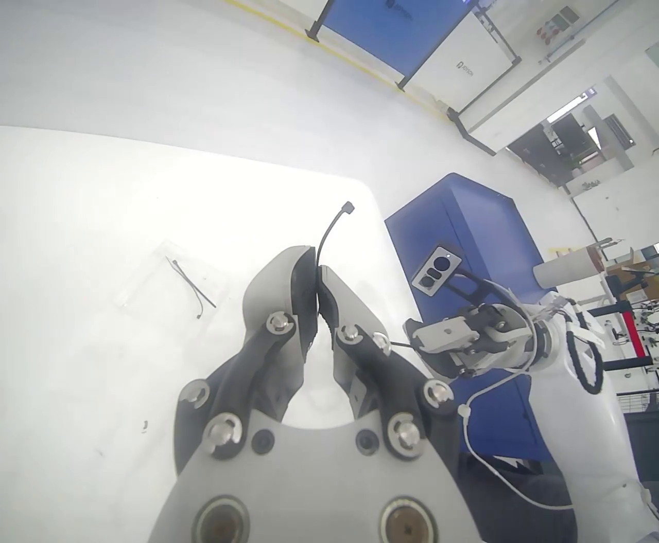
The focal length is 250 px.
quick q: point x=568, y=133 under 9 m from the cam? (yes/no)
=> Yes
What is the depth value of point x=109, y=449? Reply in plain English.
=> It's about 0.23 m away.
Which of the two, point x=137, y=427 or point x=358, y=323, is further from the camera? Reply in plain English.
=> It's point x=137, y=427.
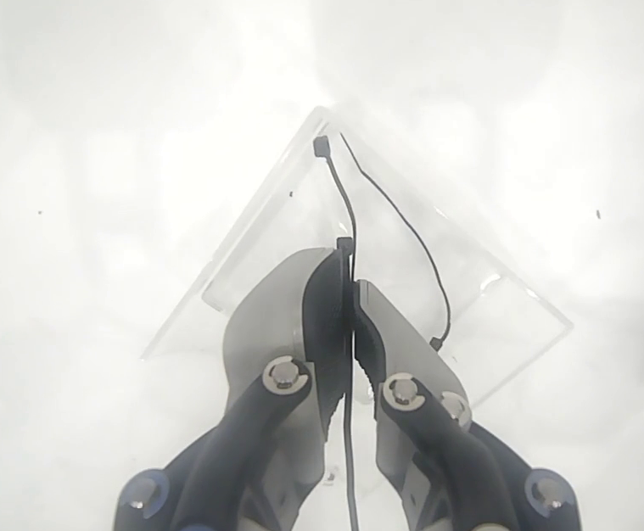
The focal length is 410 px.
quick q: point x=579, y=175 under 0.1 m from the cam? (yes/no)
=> No
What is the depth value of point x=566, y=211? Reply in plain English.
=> It's about 0.14 m away.
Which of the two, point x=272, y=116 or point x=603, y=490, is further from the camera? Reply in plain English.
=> It's point x=603, y=490.
